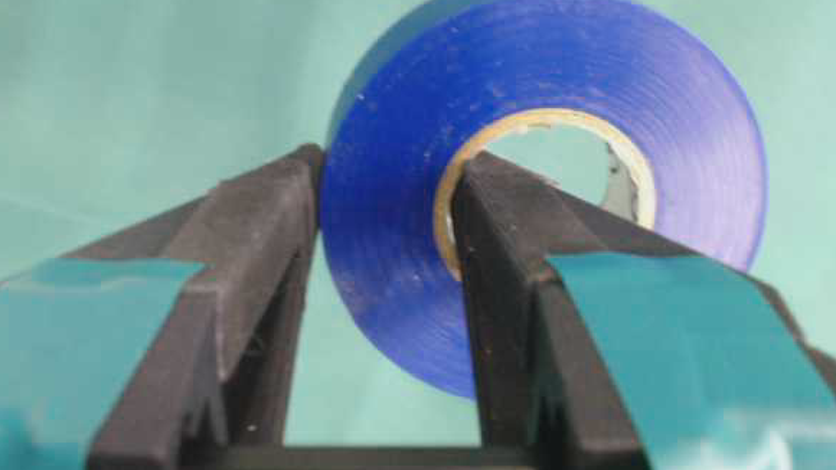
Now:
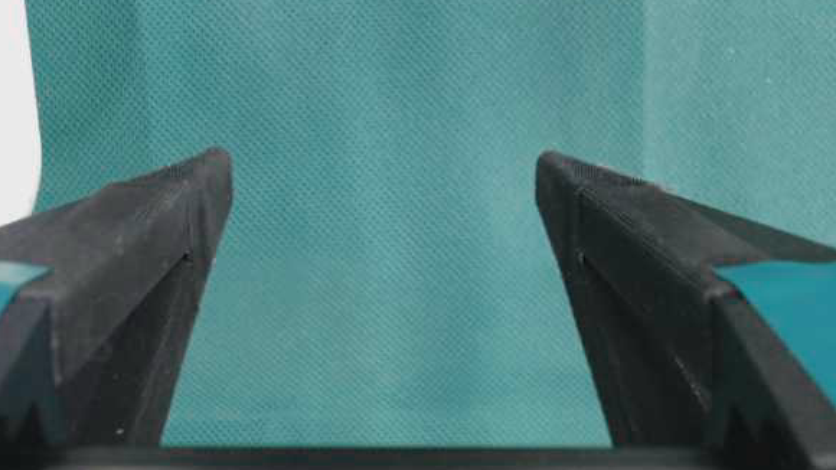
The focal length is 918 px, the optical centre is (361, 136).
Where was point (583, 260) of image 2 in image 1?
on the gripper
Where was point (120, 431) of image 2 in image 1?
on the gripper
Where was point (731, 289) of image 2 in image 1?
on the gripper
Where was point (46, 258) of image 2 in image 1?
on the gripper
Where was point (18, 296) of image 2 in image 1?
on the gripper
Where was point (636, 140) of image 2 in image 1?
hidden
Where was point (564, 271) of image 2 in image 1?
on the gripper
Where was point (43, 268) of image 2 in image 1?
on the gripper
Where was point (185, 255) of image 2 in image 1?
on the gripper
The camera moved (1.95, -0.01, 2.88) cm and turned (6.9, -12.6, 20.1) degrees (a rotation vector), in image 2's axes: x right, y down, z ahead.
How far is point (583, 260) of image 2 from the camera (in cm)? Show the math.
Match in image 1: it moves with the camera, so can't triangulate
Depth ≈ 14.0 cm
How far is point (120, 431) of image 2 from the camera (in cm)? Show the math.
Match in image 1: it moves with the camera, so can't triangulate
Depth ≈ 12.1 cm
